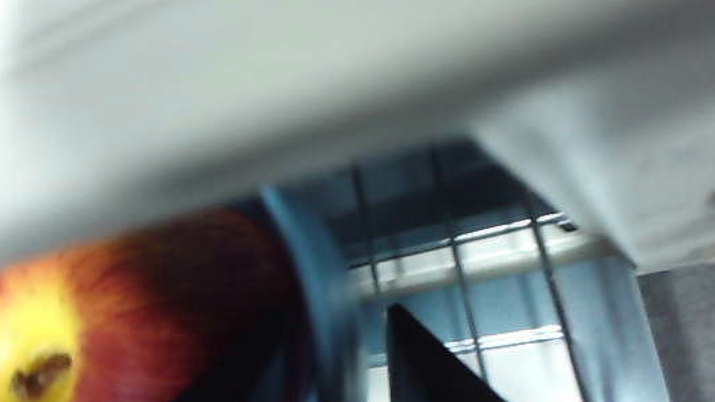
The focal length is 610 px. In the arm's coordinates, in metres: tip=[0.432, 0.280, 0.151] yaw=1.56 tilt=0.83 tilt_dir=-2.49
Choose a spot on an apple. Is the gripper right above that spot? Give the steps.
Apple: pixel (91, 359)
Where the gripper would land: (338, 327)
Error right in the image ≈ -0.031 m
Error up in the image ≈ -0.006 m
Image right, in the arm's axes = (cos(yaw), sin(yaw)) = (cos(1.56), sin(1.56)) = (0.011, 1.000)
Image up, in the arm's axes = (-sin(yaw), cos(yaw)) = (-1.000, 0.011)
Move = error right × image right + error up × image up = -0.031 × (0.011, 1.000) + (-0.006) × (-1.000, 0.011) = (0.006, -0.031) m
Goal = tip + move = (0.432, 0.280) + (0.006, -0.031) = (0.438, 0.249) m
Distance to move = √(0.006² + (-0.031)²) = 0.032 m
Lined up (within 0.02 m)? 0.032 ≥ 0.02, so no
